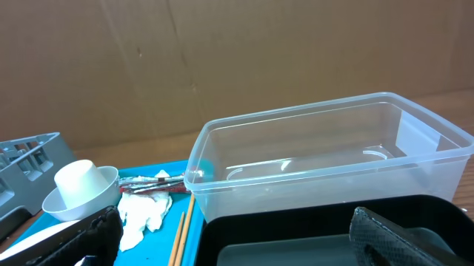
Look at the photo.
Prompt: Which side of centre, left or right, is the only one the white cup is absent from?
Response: right

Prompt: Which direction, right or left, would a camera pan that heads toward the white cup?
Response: left

